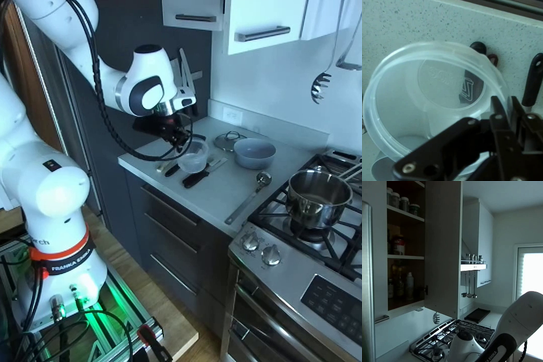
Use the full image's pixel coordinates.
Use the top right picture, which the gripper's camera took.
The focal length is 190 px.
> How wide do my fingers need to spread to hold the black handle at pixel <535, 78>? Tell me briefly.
About 1.1 inches across.
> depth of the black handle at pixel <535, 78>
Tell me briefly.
Maybe 13.0 inches.
